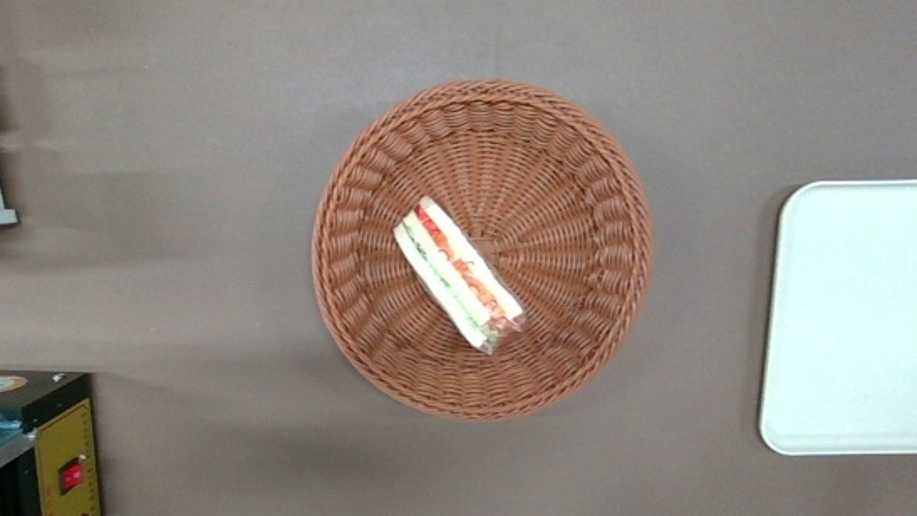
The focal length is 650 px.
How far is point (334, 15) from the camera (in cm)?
57.5
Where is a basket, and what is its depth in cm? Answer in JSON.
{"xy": [520, 168], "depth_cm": 58.6}
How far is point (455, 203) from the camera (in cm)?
58.5
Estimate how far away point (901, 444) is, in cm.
64.5
